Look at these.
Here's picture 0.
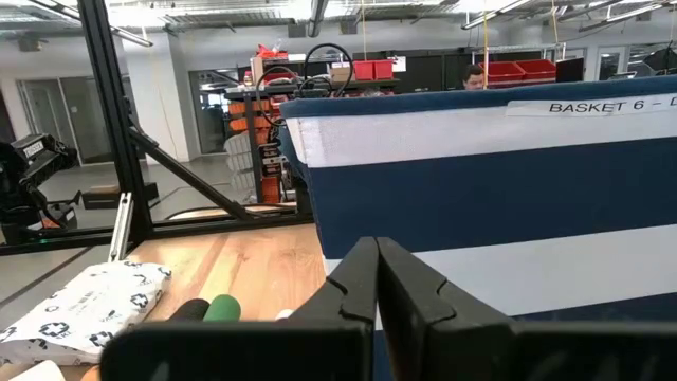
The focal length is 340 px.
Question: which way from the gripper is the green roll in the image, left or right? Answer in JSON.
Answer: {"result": "left"}

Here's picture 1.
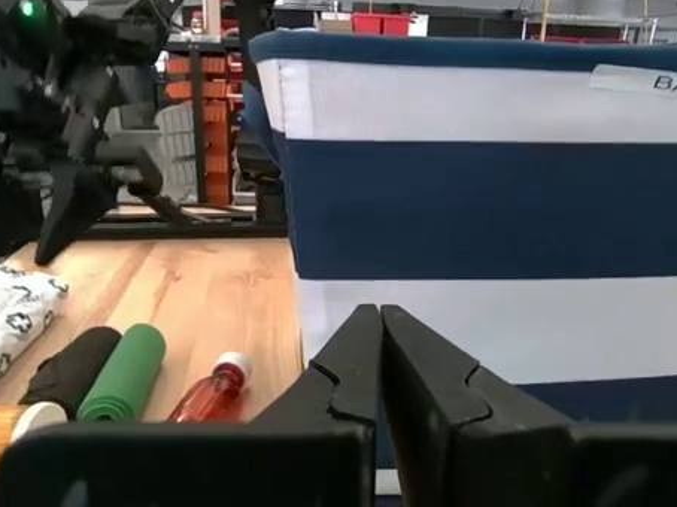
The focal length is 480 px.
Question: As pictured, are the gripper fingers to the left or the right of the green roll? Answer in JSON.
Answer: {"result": "right"}

